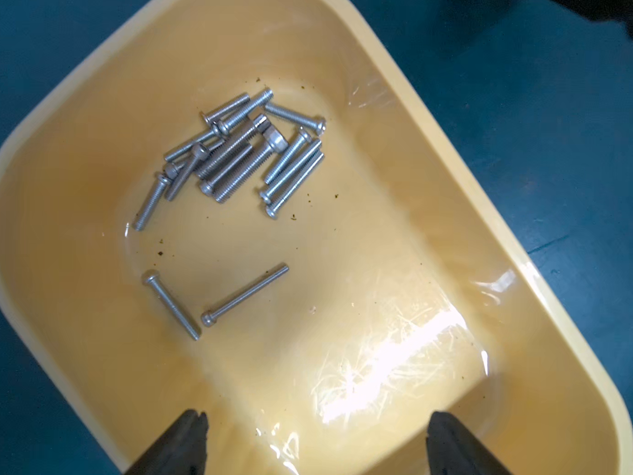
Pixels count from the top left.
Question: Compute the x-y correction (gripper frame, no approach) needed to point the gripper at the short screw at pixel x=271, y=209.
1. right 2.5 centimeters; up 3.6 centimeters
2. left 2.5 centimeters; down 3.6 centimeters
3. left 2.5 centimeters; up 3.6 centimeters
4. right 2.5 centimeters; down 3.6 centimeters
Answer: 3

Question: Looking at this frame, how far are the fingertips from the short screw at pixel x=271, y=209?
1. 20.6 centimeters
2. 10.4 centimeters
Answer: 2

